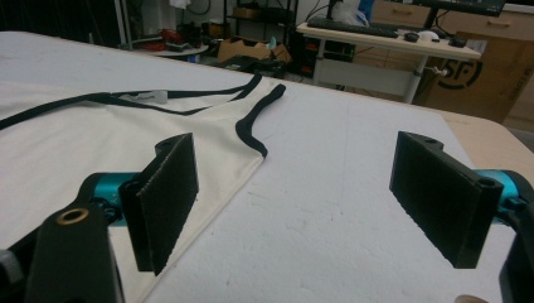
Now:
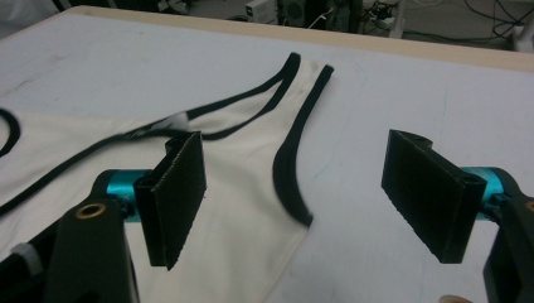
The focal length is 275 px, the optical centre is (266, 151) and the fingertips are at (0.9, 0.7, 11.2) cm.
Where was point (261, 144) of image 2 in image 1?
[225, 117]
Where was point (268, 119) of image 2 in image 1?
[232, 106]
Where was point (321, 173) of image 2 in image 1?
[270, 137]
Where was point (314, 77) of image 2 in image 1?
[271, 88]
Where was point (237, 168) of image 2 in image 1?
[207, 127]
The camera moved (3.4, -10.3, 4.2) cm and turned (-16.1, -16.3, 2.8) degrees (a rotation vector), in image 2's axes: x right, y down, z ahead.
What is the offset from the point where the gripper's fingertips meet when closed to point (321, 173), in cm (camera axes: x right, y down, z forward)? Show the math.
In image 1: (270, 137)
Lens distortion: small
Without the rotation = (270, 137) rotated by (16.1, 16.3, -2.8) degrees = (351, 51)
Disparity in y = 51 - 173 = -122 px
Pixels from centre = 51 - 151 = -100 px
Depth = (focal length * move down - pixels from centre * move ahead) / disparity = (275 * (-10.3) - (-100) * 4.2) / (-122) = (-2832.5 - (-420)) / (-122) = -2412.5 / (-122) = 19.8 cm
Right of the camera = (x - centre x) * depth / focal length = (321 - 266) * 19.8 / 275 = 4.0 cm
Down from the camera = (y - centre y) * depth / focal length = (173 - 151) * 19.8 / 275 = 1.6 cm
From the fingertips = (right, down, depth) - fingertips = (4.0, 1.6, 19.8) - (0.9, 0.7, 11.2) = (3.1, 0.9, 8.6) cm
Between the fingers? no
